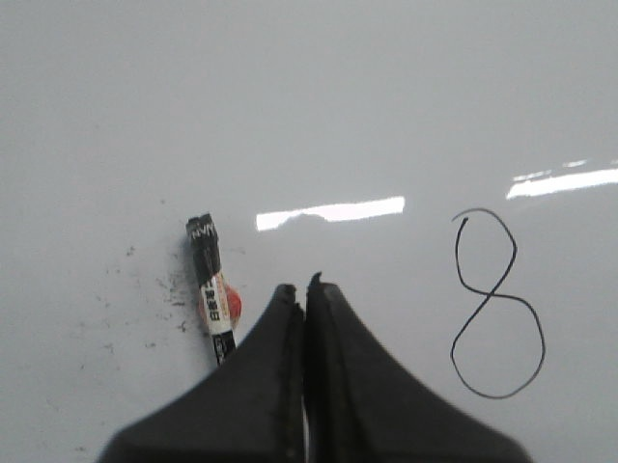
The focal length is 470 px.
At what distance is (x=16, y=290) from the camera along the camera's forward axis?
32.6 centimetres

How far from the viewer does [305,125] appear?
14.60 inches

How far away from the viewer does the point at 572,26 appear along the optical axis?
0.413 m

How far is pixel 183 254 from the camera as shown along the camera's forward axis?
1.145 ft

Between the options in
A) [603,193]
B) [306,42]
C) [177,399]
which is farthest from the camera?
[603,193]

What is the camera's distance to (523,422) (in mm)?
384

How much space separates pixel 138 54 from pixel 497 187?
0.984 ft

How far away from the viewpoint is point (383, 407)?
68 millimetres

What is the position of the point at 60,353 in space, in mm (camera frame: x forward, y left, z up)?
(329, 172, -99)

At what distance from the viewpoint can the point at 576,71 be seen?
1.350ft

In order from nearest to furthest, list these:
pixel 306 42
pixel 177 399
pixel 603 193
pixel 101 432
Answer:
pixel 177 399, pixel 101 432, pixel 306 42, pixel 603 193

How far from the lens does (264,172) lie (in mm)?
363

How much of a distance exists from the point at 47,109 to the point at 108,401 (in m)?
0.209

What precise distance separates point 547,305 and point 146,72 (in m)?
0.365

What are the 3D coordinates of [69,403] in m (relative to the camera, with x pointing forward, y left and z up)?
(0.328, 0.165, -0.133)

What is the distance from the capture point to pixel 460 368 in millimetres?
379

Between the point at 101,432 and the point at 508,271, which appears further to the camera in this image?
the point at 508,271

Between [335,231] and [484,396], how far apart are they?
0.584 ft

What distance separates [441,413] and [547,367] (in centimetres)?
38.1

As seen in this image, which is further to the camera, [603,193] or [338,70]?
[603,193]

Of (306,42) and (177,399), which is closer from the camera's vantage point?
(177,399)

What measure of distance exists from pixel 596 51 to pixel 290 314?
42.9 cm

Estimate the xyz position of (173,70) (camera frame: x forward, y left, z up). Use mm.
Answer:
(354, 102, 104)
